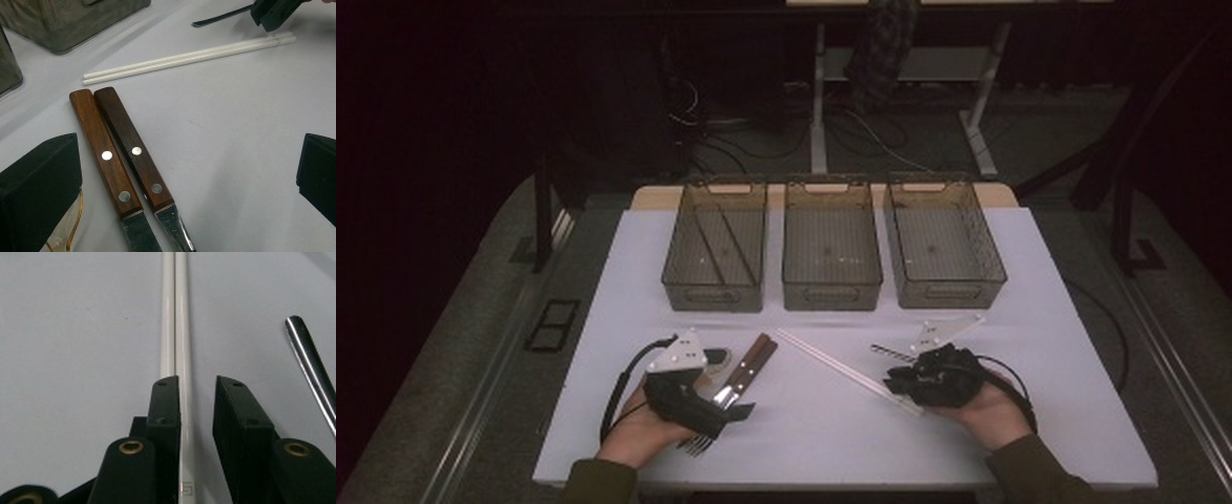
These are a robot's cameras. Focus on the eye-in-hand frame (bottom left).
(1) Taking depth into account, what's the distance between the metal utensil handle at (x=321, y=399) and the chopsticks at (x=176, y=296)? Use cm.
Solution: Approx. 8.5 cm.
(2) Range to the metal utensil handle at (x=321, y=399)? Use cm.
Solution: Approx. 12.5 cm.
(3) how far point (x=261, y=433) from point (x=283, y=413)
Use cm.
Solution: Approx. 6.2 cm.
